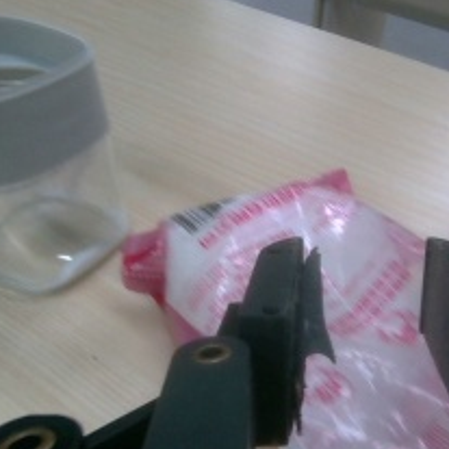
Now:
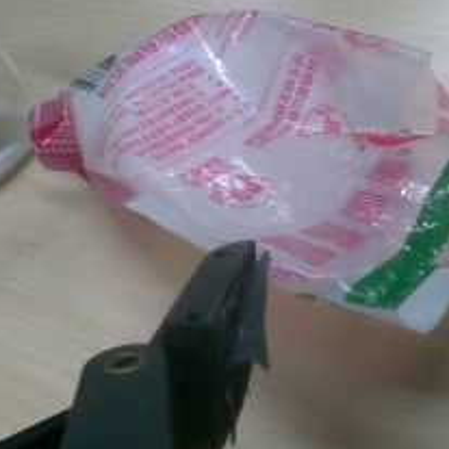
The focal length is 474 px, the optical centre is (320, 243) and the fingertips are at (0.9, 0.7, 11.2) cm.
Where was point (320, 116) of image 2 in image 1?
[401, 319]
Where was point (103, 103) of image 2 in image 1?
[203, 253]
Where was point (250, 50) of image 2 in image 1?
[347, 238]
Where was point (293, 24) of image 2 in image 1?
[394, 231]
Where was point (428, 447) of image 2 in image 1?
out of view
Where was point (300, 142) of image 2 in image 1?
[380, 343]
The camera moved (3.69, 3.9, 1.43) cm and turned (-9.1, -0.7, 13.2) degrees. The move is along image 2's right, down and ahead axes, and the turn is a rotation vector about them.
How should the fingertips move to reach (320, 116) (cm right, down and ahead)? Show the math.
Match in image 1: (401, 319)
Lens distortion: small
With the camera's turn undone = (401, 319) rotated by (9.1, 0.7, -13.2) degrees = (413, 223)
Shift in y = 223 - 116 = 107 px
Pixels from centre = 223 - 243 = -20 px
Depth = (focal length * move down - pixels from centre * move ahead) / shift = (474 * 3.9 - (-20) * 1.43) / 107 = (1848.6 - (-28.6)) / 107 = 1877.2 / 107 = 17.5 cm
Right of the camera = (x - centre x) * depth / focal length = (320 - 320) * 17.5 / 474 = 0.0 cm
Down from the camera = (y - centre y) * depth / focal length = (116 - 243) * 17.5 / 474 = -4.7 cm
Offset = (right, down, depth) - fingertips = (0.0, -4.7, 17.5) - (0.9, 0.7, 11.2) = (-0.9, -5.4, 6.3) cm
Would the fingertips close on that exact spot? no
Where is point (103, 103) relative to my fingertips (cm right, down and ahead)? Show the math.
Match in image 1: (203, 253)
Lens distortion: small
With the camera's turn undone = (203, 253) rotated by (9.1, 0.7, -13.2) degrees = (205, 204)
Shift in x = 205 - 103 = 102 px
Pixels from centre = 205 - 320 = -115 px
Depth = (focal length * move right - pixels from centre * move ahead) / shift = (474 * 3.69 - (-115) * 1.43) / 102 = (1749.06 - (-164.45)) / 102 = 1913.51 / 102 = 18.8 cm
Right of the camera = (x - centre x) * depth / focal length = (103 - 320) * 18.8 / 474 = -8.6 cm
Down from the camera = (y - centre y) * depth / focal length = (103 - 243) * 18.8 / 474 = -5.6 cm
Offset = (right, down, depth) - fingertips = (-8.6, -5.6, 18.8) - (0.9, 0.7, 11.2) = (-9.5, -6.3, 7.6) cm
Would the fingertips close on that exact spot? no
